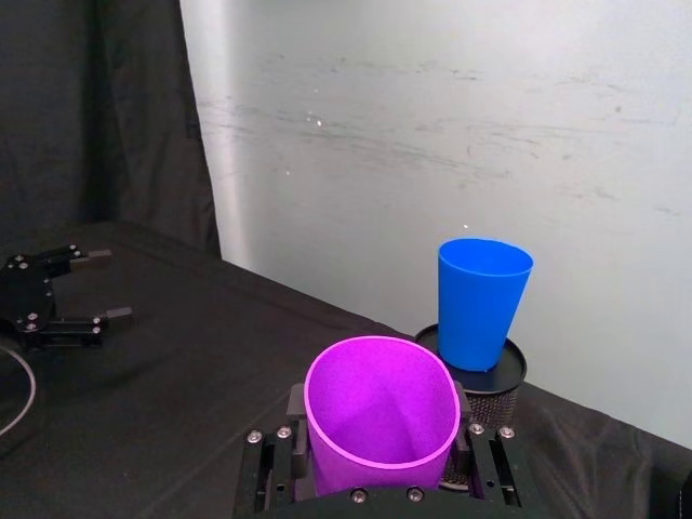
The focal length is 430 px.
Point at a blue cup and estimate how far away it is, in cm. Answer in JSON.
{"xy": [471, 305], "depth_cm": 27.7}
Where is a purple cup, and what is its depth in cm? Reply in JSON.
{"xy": [381, 395], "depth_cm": 17.0}
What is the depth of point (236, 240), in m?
1.12
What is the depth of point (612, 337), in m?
0.66
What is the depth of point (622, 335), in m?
0.65
